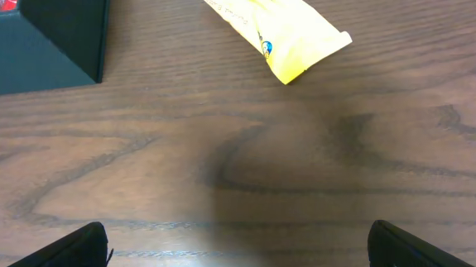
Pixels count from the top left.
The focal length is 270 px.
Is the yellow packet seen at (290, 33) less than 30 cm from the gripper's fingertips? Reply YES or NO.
YES
